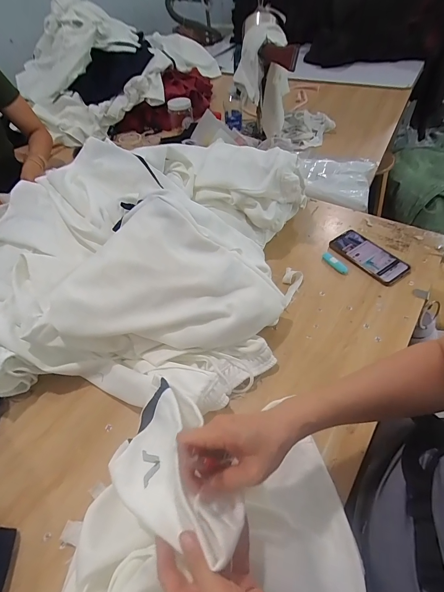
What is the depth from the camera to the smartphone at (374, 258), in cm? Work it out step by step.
Edge pixels: (336, 237), (401, 278)
Physical size parallel to the image plane ≈ 17.3 cm
Size in pixels = √((401 - 336)² + (278 - 237)²) = 77 px
Focal length ≈ 310 px
Distance from the camera = focal length · physical size / size in pixels = 310 · 17.3 / 77 = 69.6 cm
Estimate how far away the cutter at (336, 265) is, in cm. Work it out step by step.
Edge pixels: (323, 254), (347, 273)
Physical size parallel to the image plane ≈ 6.9 cm
Size in pixels = √((347 - 323)² + (273 - 254)²) = 31 px
Distance from the camera = focal length · physical size / size in pixels = 310 · 6.9 / 31 = 69.0 cm
